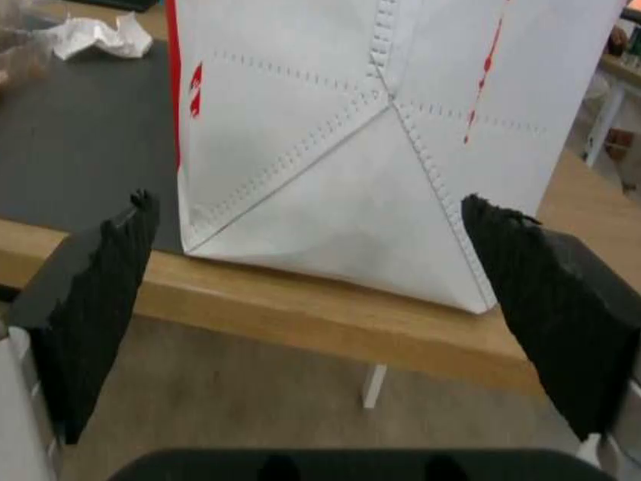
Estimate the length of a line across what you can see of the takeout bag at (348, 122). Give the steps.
Real size ≈ 21.9 cm
Edge pixels: (176, 122), (570, 122)
Size in pixels = 570 - 176 = 394 px
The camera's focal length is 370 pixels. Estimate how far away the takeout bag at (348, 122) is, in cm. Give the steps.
Depth = focal length × real size / size in pixels = 370 × 21.9 / 394 = 20.6 cm
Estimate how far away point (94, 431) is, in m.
0.917
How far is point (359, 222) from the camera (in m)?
0.216
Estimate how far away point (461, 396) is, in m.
1.210
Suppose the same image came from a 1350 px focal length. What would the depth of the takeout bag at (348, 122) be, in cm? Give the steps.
Depth = focal length × real size / size in pixels = 1350 × 21.9 / 394 = 75.0 cm
